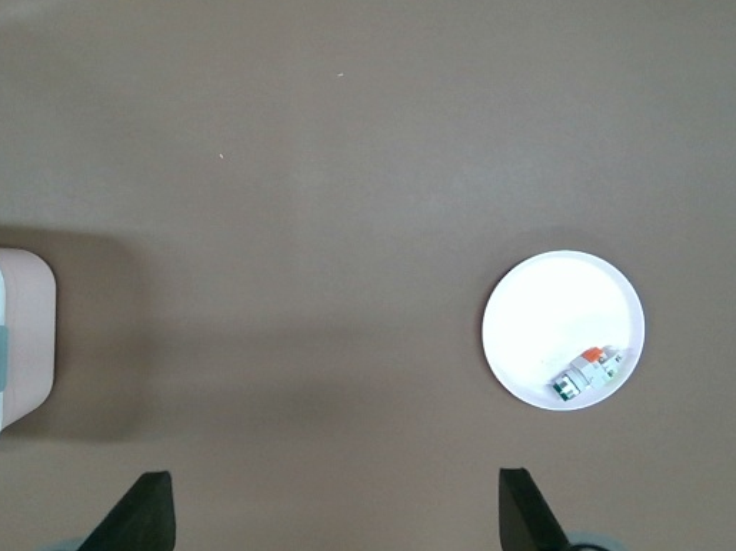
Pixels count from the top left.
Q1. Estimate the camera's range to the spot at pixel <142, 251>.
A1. 0.658 m

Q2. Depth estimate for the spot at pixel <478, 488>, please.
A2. 0.657 m

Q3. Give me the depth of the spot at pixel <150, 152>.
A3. 0.651 m

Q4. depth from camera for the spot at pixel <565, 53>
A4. 0.626 m

